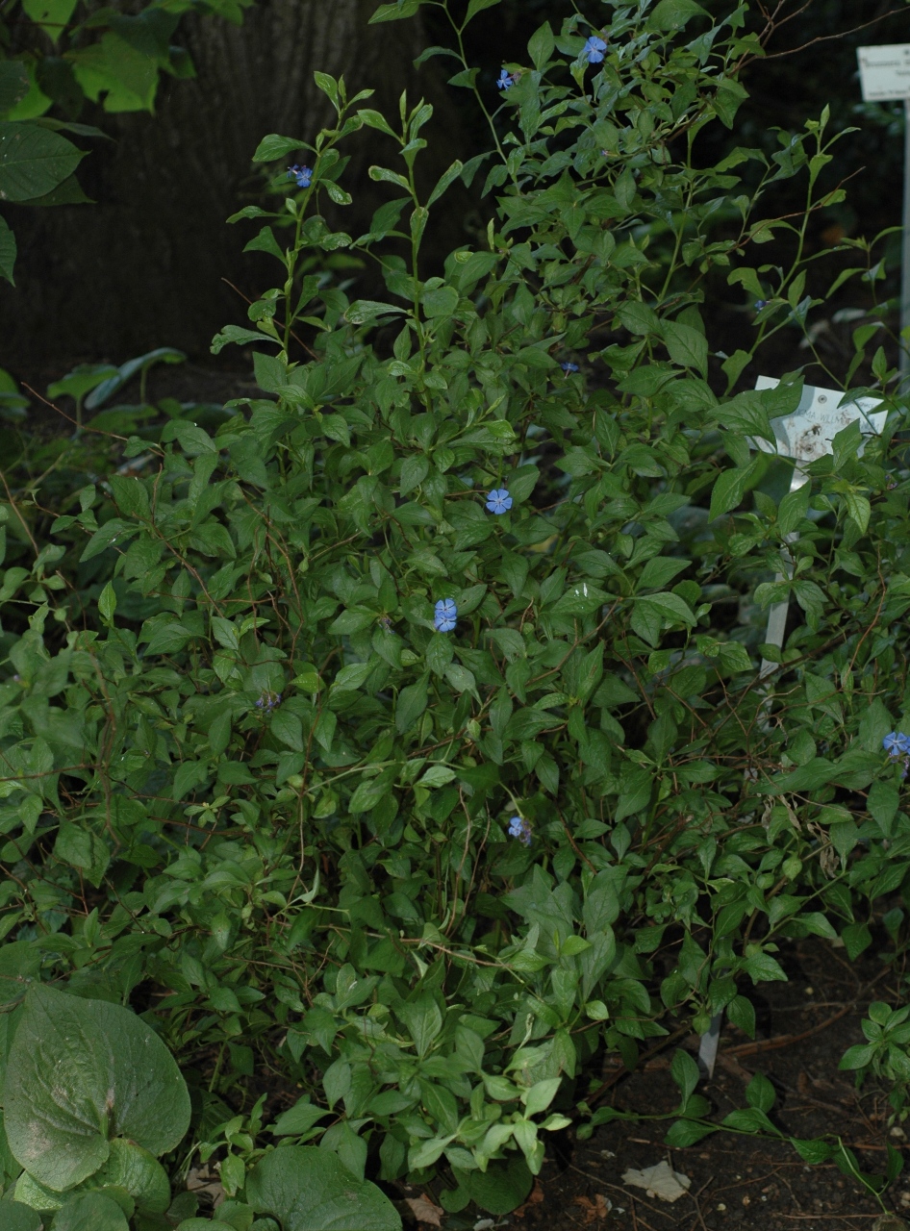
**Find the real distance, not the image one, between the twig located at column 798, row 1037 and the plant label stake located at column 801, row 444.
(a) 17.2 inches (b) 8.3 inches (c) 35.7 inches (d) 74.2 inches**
a

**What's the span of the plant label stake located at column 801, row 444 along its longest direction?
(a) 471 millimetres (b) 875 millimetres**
a

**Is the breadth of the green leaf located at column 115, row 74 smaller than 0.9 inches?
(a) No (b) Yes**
a

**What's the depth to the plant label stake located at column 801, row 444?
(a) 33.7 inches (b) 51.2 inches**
b

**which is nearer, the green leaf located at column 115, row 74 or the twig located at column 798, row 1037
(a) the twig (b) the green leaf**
a

